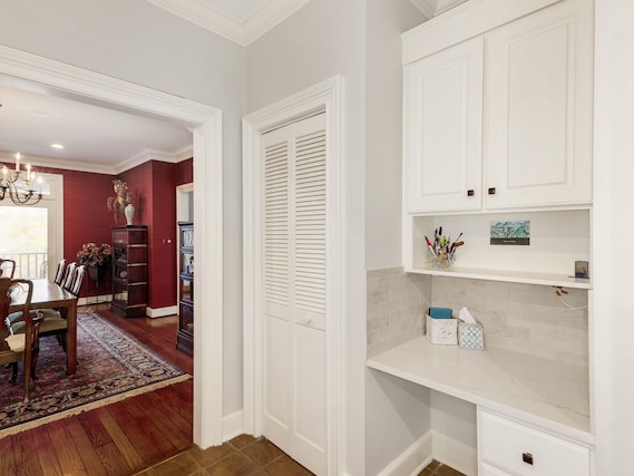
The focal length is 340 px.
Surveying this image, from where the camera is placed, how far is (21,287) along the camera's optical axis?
3.79 metres

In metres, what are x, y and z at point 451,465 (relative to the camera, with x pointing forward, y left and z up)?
(2.02, -0.80, -1.34)

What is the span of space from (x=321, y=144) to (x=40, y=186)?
6.17 metres

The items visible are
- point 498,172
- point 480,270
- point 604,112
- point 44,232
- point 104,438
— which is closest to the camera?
point 604,112

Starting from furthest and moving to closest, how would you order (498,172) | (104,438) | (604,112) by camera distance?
(104,438) → (498,172) → (604,112)

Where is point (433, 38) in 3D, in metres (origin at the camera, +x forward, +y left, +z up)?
(1.75, -0.60, 1.02)

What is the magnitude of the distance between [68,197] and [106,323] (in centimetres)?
263

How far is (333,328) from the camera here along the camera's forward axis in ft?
5.80

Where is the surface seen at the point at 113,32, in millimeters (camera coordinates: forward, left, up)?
(1748, 1078, 1083)

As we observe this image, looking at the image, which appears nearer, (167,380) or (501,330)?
(501,330)

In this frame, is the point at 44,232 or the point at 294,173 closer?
the point at 294,173

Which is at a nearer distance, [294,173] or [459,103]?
[459,103]

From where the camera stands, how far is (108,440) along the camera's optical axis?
2.21m

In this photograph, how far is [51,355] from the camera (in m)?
3.75

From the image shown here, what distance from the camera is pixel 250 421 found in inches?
89.5

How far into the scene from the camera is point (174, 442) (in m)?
2.21

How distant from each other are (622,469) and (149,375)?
3449mm

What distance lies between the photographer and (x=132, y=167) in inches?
236

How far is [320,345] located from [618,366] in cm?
125

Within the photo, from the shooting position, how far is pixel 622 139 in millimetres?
1058

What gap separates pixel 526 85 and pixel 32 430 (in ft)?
11.9

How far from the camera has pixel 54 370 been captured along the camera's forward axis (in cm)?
331

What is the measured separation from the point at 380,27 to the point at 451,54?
0.38m
